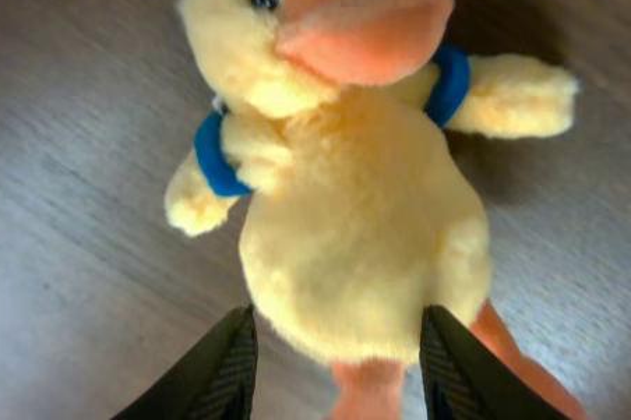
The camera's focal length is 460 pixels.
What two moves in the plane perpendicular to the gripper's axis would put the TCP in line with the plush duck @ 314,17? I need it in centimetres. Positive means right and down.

[-0.4, -6.1]

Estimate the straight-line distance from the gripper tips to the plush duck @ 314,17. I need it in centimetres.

6.3

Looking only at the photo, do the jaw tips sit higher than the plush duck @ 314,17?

no

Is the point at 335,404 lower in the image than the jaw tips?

yes

